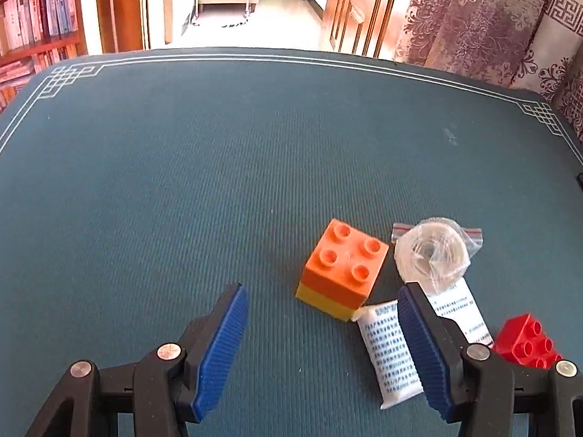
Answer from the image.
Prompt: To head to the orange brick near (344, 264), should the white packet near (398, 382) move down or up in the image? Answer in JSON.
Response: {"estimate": "up"}

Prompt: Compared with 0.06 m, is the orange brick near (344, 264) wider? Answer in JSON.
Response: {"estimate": false}

